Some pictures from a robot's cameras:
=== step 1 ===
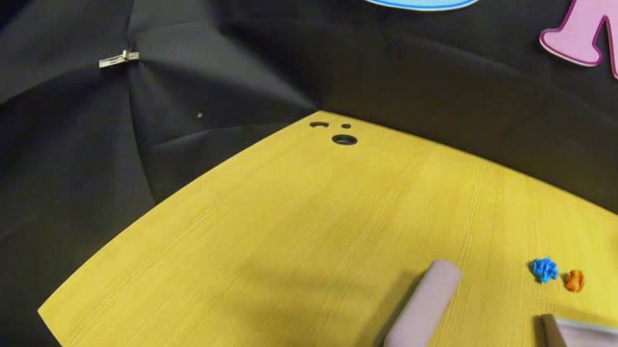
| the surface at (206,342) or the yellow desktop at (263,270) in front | the surface at (206,342) |
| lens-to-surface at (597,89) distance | 37.2 cm |
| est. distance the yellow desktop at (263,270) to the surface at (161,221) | 17.2 cm |
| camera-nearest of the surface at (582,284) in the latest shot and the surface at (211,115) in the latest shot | the surface at (582,284) in the latest shot |
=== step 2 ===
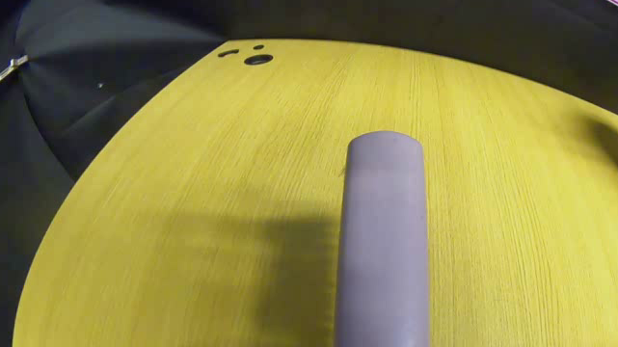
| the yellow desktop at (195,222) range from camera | 29.4 cm |
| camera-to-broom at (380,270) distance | 10.8 cm |
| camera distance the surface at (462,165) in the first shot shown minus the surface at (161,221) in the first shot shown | 19.8 cm |
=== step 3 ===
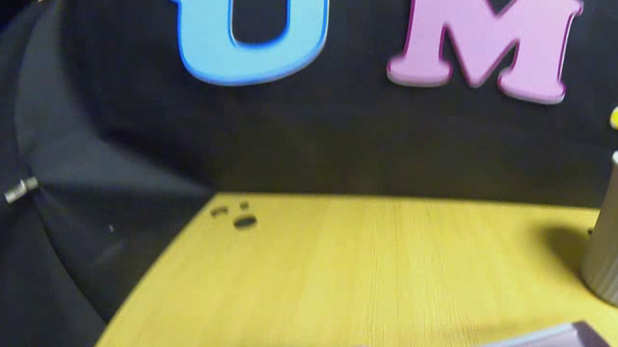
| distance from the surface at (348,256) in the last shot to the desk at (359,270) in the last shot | 4.9 cm |
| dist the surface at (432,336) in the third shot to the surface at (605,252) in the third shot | 34.9 cm |
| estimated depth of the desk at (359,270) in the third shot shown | 51.9 cm |
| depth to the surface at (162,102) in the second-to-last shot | 49.0 cm |
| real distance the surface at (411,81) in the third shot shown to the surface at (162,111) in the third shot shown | 55.1 cm |
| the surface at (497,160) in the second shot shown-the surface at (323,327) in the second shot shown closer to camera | the surface at (323,327) in the second shot shown |
